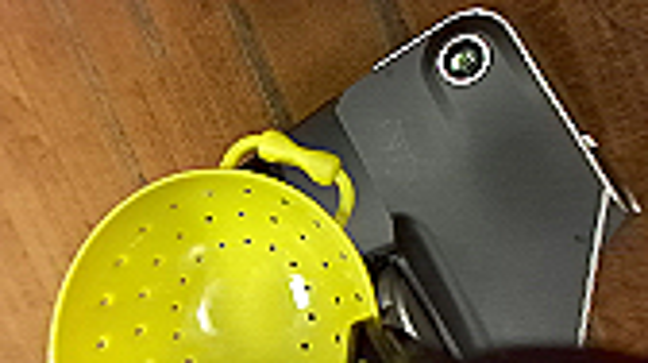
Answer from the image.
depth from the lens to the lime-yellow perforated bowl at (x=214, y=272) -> That's 15.4 centimeters.
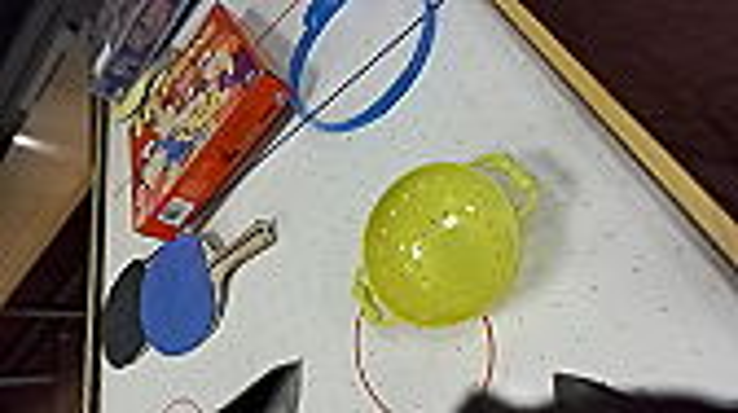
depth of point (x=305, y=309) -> That's 39.7 centimeters.
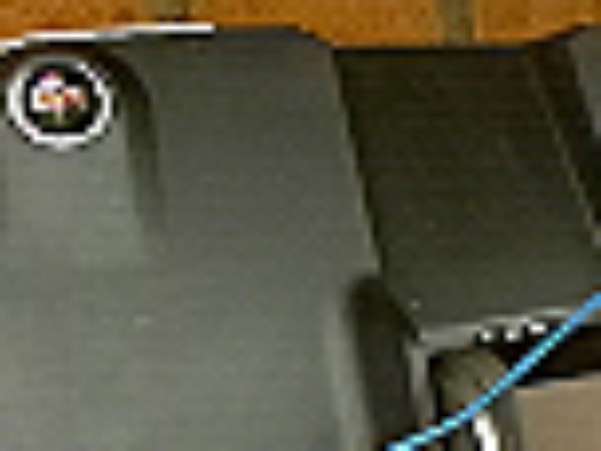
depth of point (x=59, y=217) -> That's 43.6 centimeters.
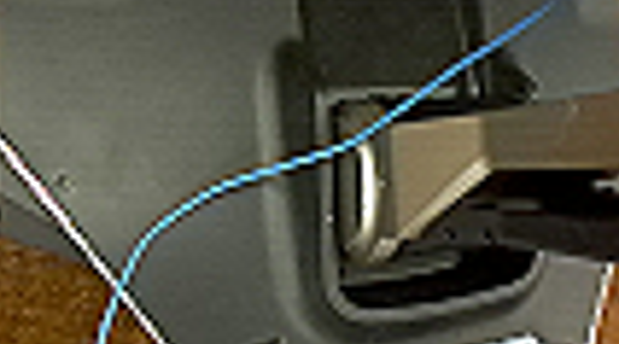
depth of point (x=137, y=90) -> That's 40.4 centimeters.
